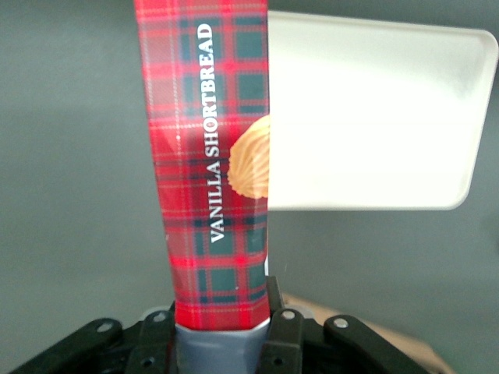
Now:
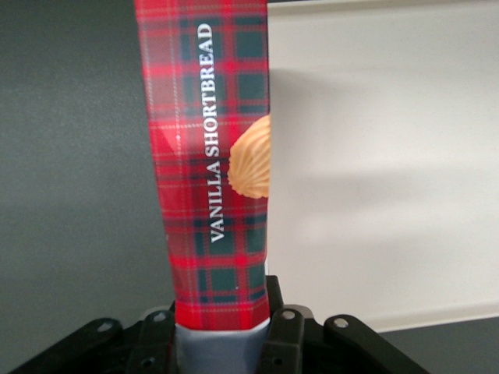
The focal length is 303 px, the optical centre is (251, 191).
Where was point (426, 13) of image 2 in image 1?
[389, 34]
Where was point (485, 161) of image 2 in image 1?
[408, 124]
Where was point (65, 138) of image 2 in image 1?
hidden
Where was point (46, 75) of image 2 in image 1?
hidden
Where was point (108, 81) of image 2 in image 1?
hidden
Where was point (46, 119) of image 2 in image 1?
hidden
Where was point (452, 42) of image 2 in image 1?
[401, 53]
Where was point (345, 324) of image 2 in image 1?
on the gripper
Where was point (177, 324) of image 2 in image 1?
on the gripper
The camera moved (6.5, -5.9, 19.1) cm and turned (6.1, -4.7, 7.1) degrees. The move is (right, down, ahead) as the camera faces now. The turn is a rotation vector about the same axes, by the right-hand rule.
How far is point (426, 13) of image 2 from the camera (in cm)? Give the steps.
In image 1: (389, 34)
Lens distortion: small
With the camera's turn undone = (389, 34) rotated by (-6.1, 4.7, -7.1) degrees = (393, 51)
Shift in y = 51 - 13 = 38 px
Pixels from centre = 51 - 191 = -140 px
Depth = (focal length × move down - pixels from centre × move ahead) / shift = (303 × (-5.9) - (-140) × 19.1) / 38 = (-1787.7 - (-2674)) / 38 = 886.3 / 38 = 23.3 cm
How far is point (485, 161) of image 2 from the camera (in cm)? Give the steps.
In image 1: (408, 124)
Lens distortion: small
With the camera's turn undone = (408, 124) rotated by (-6.1, 4.7, -7.1) degrees = (429, 134)
Shift in x = 429 - 485 = -56 px
Pixels from centre = 429 - 251 = 178 px
Depth = (focal length × move right - pixels from centre × move ahead) / shift = (303 × 6.5 - 178 × 19.1) / (-56) = (1969.5 - 3399.8) / (-56) = -1430.3 / (-56) = 25.5 cm
